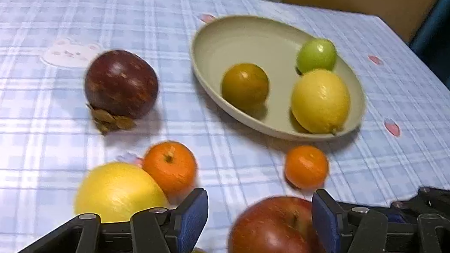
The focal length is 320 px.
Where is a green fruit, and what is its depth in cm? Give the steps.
Pixel: (318, 53)
Edges: (296, 57), (336, 52)
Size in the image = √((336 − 296)² + (57 − 52)²) = 40 px
Physical size ≈ 4.5 cm
Depth = focal length × physical size ÷ size in the image = 320 × 4.5 ÷ 40 = 36.0 cm
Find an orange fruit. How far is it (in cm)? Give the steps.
Pixel: (306, 169)
Edges: (284, 167), (328, 167)
Size in the image = 328 − 284 = 44 px
Physical size ≈ 3.6 cm
Depth = focal length × physical size ÷ size in the image = 320 × 3.6 ÷ 44 = 26.2 cm
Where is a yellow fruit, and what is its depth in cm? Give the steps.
Pixel: (320, 99)
Edges: (320, 69), (320, 133)
Size in the image = 133 − 69 = 64 px
Physical size ≈ 5.8 cm
Depth = focal length × physical size ÷ size in the image = 320 × 5.8 ÷ 64 = 29.0 cm
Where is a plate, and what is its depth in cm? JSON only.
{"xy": [229, 41], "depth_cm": 36.3}
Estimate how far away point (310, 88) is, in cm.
27.9
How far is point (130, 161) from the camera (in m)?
0.23
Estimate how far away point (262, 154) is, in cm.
27.6
